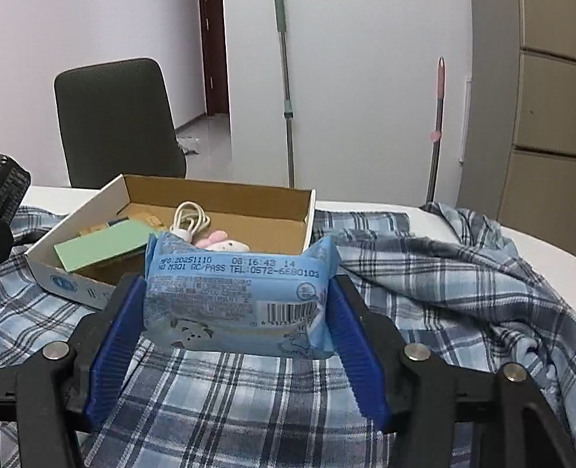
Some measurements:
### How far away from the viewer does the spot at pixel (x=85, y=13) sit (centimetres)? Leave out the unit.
183.9

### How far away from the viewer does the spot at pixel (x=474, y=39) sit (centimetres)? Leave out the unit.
102.7

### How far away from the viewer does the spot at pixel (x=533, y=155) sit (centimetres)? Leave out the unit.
77.9

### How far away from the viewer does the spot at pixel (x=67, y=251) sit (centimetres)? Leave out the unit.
28.4

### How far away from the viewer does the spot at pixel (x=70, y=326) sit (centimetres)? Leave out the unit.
25.5

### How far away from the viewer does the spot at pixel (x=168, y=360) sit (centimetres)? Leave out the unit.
24.2

